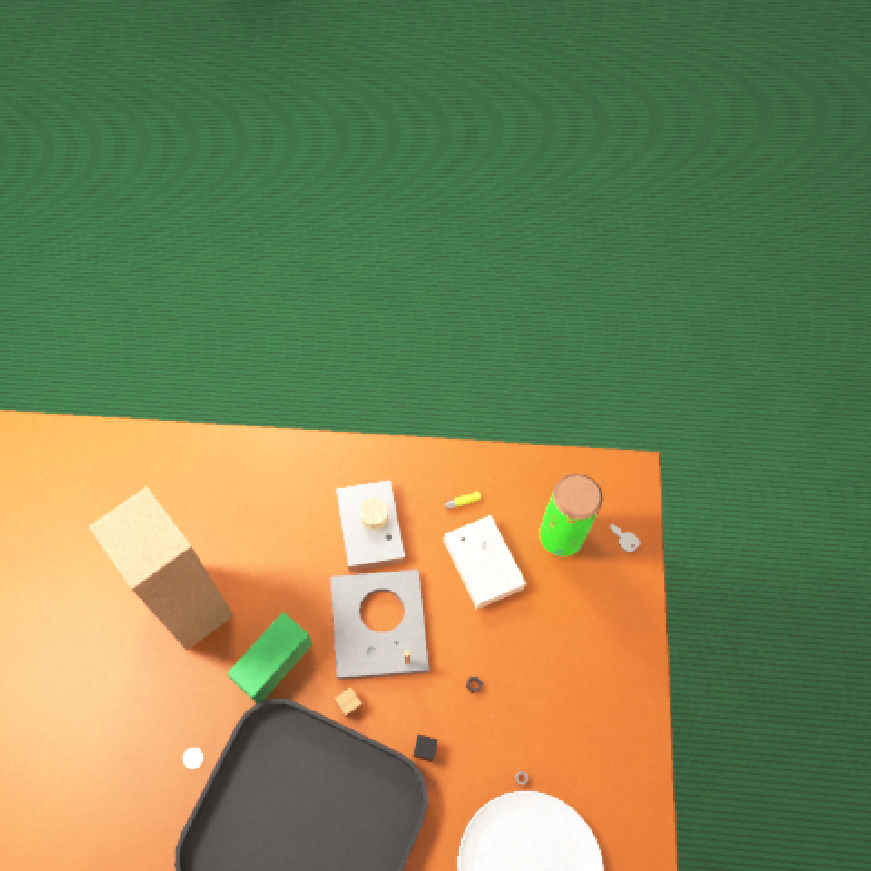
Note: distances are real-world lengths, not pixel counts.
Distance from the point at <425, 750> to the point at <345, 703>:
10.0 cm
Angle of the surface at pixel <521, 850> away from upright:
90°
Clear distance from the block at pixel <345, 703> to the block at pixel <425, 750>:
6.9 cm
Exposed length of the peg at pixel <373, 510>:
2.0 cm
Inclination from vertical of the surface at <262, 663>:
90°
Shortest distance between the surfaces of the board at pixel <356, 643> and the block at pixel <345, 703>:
1.4 cm
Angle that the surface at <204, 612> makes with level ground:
90°
